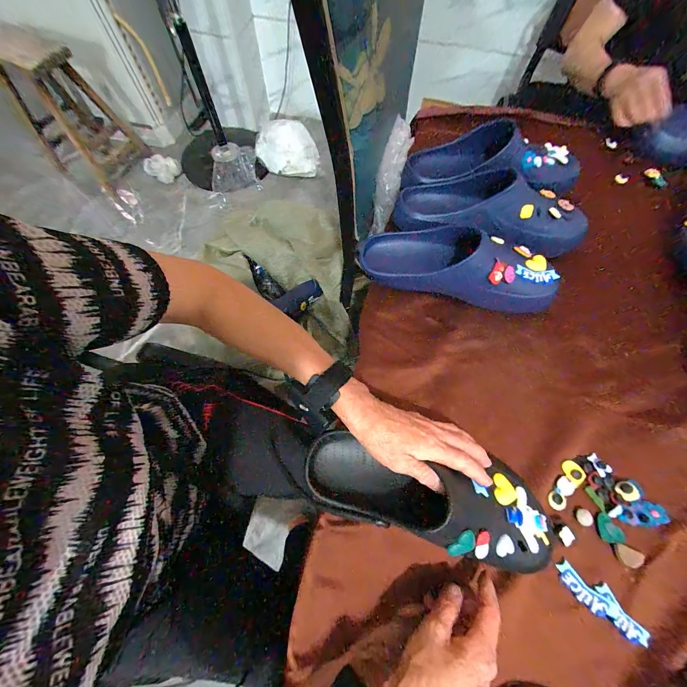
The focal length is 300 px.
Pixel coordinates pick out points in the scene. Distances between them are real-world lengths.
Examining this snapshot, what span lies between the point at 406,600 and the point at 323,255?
939 mm

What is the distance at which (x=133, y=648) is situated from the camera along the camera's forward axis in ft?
1.249

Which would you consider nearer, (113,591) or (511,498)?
(113,591)

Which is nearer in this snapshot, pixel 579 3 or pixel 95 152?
pixel 579 3

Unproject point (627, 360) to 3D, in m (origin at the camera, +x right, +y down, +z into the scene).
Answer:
(0.418, 0.025, 0.434)

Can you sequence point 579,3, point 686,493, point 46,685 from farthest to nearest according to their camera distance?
point 579,3 → point 686,493 → point 46,685

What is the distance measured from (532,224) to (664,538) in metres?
0.444

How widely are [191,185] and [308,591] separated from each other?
1613mm

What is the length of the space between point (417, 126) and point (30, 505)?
0.804 meters

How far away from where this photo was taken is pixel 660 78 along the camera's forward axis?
1.820 feet

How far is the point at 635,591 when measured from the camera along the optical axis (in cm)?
33.3

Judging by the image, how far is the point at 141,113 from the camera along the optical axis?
1425 millimetres

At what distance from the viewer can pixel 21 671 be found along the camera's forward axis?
15.7cm

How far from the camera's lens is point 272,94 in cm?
157.3

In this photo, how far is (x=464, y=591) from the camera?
1.053ft

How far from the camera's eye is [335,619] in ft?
1.063

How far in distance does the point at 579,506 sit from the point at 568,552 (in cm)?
5.5

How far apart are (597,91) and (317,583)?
1003 mm

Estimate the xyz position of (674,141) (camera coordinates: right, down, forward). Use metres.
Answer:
(0.655, -0.401, 0.585)

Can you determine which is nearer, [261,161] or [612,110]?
[612,110]

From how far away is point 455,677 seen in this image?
0.242m

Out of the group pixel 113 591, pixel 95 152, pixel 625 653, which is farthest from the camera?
pixel 95 152

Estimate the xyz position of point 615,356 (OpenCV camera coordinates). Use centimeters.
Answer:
(40.4, 2.0, 43.9)
